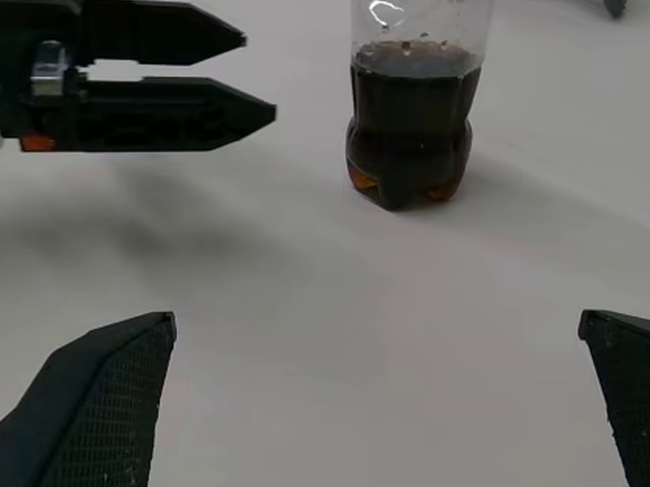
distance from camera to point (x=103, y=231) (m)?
0.29 m
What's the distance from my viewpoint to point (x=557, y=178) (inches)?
13 in
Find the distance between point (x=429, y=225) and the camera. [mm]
306 mm
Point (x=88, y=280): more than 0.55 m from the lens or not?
no
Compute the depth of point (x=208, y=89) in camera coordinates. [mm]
232 mm
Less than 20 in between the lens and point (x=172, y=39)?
yes
